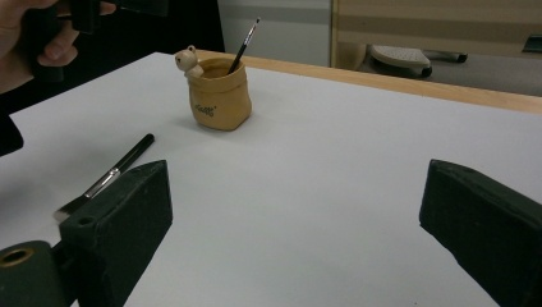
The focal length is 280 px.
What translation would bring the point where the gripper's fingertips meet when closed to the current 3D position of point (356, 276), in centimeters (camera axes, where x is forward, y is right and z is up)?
(9.4, 5.5, -8.6)

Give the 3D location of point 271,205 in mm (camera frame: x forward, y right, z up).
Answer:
(269, 1, -51)

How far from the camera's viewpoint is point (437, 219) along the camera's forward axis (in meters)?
0.086

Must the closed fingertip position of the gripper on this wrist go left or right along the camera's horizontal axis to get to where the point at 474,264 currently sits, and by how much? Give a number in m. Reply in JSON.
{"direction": "right", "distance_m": 0.046}

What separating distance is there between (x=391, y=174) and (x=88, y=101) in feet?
1.695

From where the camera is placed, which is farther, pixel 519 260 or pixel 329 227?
pixel 329 227

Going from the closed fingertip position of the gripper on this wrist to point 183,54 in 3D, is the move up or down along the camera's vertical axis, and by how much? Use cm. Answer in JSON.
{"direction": "up", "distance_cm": 12.7}

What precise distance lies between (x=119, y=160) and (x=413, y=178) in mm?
343

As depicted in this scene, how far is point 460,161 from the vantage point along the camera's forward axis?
11.38 inches

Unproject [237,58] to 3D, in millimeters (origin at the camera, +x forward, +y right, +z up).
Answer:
(361, -43, 123)

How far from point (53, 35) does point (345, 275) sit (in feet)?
1.157

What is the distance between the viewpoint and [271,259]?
0.736 ft

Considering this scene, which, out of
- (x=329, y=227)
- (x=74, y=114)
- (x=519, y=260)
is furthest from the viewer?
(x=74, y=114)

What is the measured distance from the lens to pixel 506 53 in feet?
3.789

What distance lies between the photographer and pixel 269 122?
386 millimetres

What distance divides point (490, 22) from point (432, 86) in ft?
3.321

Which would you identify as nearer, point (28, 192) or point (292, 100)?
point (28, 192)

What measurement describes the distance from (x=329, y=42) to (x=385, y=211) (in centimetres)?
141.9

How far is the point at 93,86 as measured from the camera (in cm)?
55.8

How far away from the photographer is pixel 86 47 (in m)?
1.029

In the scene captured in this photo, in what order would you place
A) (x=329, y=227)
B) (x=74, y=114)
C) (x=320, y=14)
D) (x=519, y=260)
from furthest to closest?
1. (x=320, y=14)
2. (x=74, y=114)
3. (x=329, y=227)
4. (x=519, y=260)

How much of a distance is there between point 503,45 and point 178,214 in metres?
1.464

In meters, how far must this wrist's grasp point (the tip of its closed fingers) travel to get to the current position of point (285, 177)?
0.187

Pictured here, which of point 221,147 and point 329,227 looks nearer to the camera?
point 329,227

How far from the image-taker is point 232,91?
34.8 centimetres

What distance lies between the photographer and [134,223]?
2.72 inches

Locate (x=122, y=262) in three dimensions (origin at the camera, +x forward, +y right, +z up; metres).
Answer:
(0.064, -0.034, -0.025)
